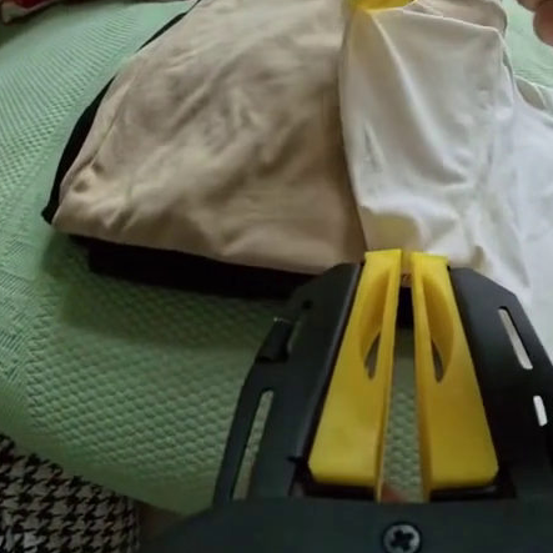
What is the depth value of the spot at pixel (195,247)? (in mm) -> 182 millimetres.
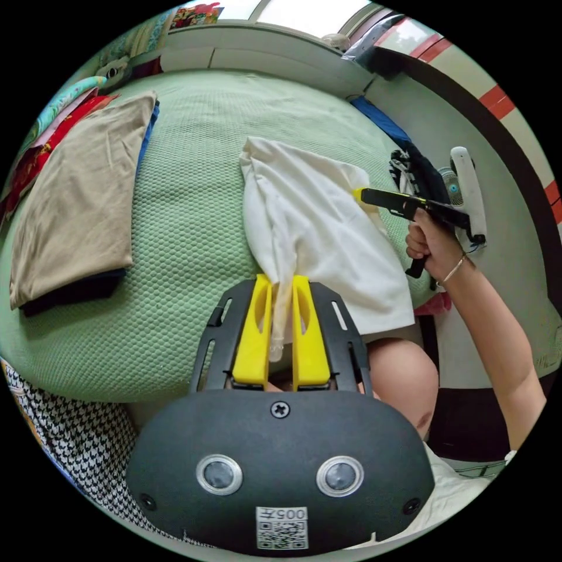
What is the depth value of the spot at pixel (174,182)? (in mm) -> 157 millimetres.
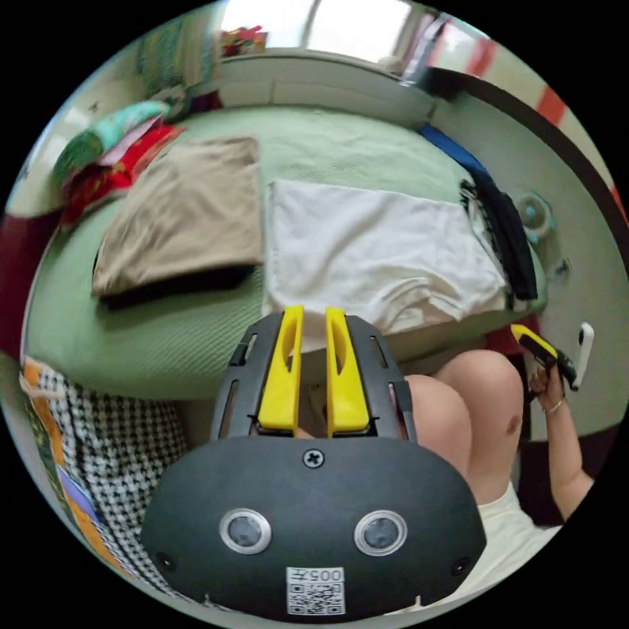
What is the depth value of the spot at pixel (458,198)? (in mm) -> 411 millimetres.
